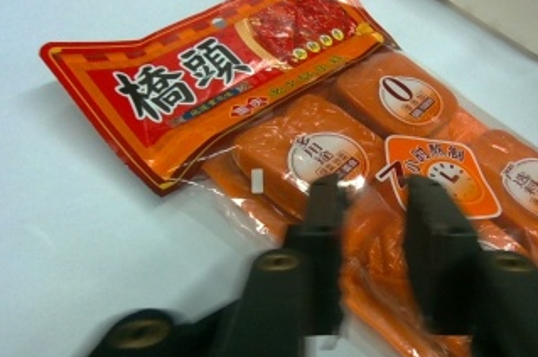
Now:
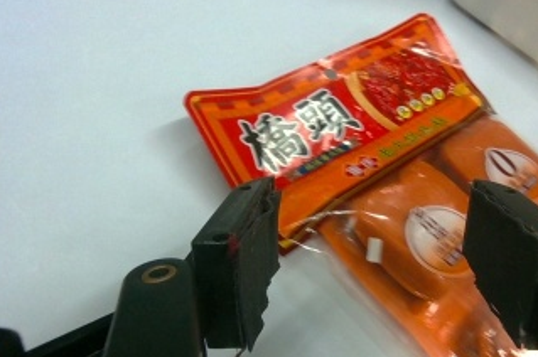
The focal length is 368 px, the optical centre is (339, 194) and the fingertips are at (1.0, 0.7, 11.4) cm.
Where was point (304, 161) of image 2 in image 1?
[189, 108]
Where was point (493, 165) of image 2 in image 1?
[387, 92]
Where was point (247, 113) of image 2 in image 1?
[124, 66]
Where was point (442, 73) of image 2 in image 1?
[342, 14]
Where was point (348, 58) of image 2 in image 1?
[238, 5]
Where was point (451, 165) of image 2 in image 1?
[344, 97]
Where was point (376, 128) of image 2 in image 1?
[269, 71]
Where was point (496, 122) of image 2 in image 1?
[396, 54]
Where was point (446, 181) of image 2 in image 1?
[335, 109]
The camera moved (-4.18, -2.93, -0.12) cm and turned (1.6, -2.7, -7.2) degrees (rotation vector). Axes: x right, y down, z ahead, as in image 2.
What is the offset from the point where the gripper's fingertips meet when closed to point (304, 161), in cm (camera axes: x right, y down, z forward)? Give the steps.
In image 1: (189, 108)
Lens distortion: small
Without the rotation = (189, 108) rotated by (-1.6, 2.7, 7.2) degrees = (221, 104)
Parallax in x = 221 - 304 = -83 px
Pixels from centre = 221 - 339 = -118 px
Depth = (focal length * move right - pixels from centre * move ahead) / parallax = (368 * (-4.18) - (-118) * (-0.12)) / (-83) = (-1538.24 - 14.16) / (-83) = -1552.4 / (-83) = 18.7 cm
Right of the camera = (x - centre x) * depth / focal length = (304 - 339) * 18.7 / 368 = -1.8 cm
Down from the camera = (y - centre y) * depth / focal length = (161 - 194) * 18.7 / 368 = -1.7 cm
From the fingertips = (right, down, depth) - fingertips = (-1.8, -1.7, 18.7) - (1.0, 0.7, 11.4) = (-2.8, -2.4, 7.3) cm
Between the fingers? no
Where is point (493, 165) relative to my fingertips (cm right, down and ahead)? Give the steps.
In image 1: (387, 92)
Lens distortion: small
Without the rotation = (387, 92) rotated by (-1.6, 2.7, 7.2) degrees = (416, 110)
Parallax in x = 416 - 493 = -77 px
Pixels from centre = 416 - 339 = 77 px
Depth = (focal length * move right - pixels from centre * move ahead) / parallax = (368 * (-4.18) - 77 * (-0.12)) / (-77) = (-1538.24 - (-9.24)) / (-77) = -1529 / (-77) = 19.9 cm
Right of the camera = (x - centre x) * depth / focal length = (493 - 339) * 19.9 / 368 = 8.3 cm
Down from the camera = (y - centre y) * depth / focal length = (165 - 194) * 19.9 / 368 = -1.6 cm
From the fingertips = (right, down, depth) - fingertips = (8.3, -1.6, 19.9) - (1.0, 0.7, 11.4) = (7.3, -2.3, 8.5) cm
Between the fingers? no
